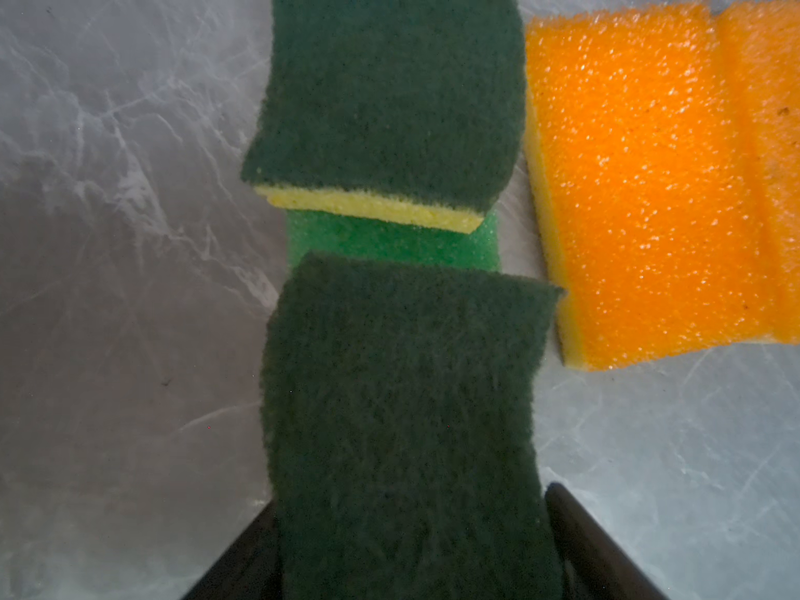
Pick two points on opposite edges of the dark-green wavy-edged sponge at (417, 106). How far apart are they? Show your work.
Physical span ≈ 6.7 cm
Endpoints: (267, 86), (523, 121)
Span in the image = sqrt((523 - 267)^2 + (121 - 86)^2) = 258 px
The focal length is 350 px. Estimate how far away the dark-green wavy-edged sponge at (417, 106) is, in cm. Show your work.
Depth = focal length * physical span / span in the image = 350 * 6.7 / 258 = 9.1 cm
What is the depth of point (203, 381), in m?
0.124
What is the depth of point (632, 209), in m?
0.116
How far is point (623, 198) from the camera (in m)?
0.116
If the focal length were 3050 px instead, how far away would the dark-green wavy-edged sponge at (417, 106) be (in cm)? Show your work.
Depth = focal length * physical span / span in the image = 3050 * 6.7 / 258 = 79.2 cm
